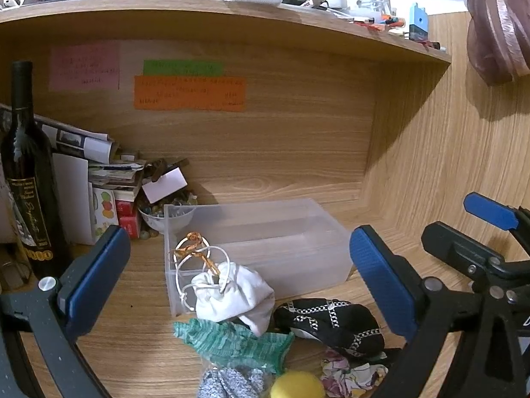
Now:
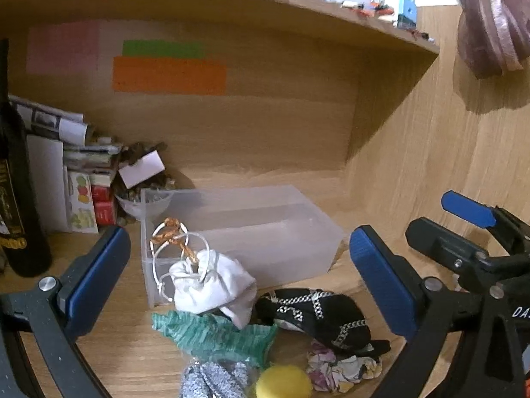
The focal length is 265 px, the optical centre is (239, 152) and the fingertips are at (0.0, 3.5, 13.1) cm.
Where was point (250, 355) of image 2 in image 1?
[266, 362]
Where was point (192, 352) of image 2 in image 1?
[211, 358]
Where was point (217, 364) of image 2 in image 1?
[234, 369]
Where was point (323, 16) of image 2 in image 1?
[335, 33]
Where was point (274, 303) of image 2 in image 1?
[291, 313]
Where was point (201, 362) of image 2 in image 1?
[220, 368]
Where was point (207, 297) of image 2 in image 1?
[227, 306]
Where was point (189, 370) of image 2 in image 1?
[207, 375]
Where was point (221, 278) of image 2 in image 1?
[240, 289]
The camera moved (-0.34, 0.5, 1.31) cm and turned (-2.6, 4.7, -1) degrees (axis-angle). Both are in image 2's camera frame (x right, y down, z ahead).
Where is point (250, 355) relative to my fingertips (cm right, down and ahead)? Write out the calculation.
Match in image 1: (266, 362)
Lens distortion: too large to triangulate
Estimated depth ≈ 18.2 cm
Right of the camera ≈ 0.9 cm
Down from the camera ≈ 17.8 cm
Offset = (right, down, depth) − fingertips = (0.9, 17.8, 18.2) − (0.0, 3.5, 13.1) = (0.9, 14.3, 5.1) cm
Would the fingertips close on that exact spot? no
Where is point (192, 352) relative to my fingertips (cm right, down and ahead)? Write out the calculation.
Match in image 1: (211, 358)
Lens distortion: too large to triangulate
Estimated depth ≈ 18.0 cm
Right of the camera ≈ -4.1 cm
Down from the camera ≈ 17.4 cm
Offset = (right, down, depth) − fingertips = (-4.1, 17.4, 18.0) − (0.0, 3.5, 13.1) = (-4.1, 13.9, 4.9) cm
Would the fingertips close on that exact spot? no
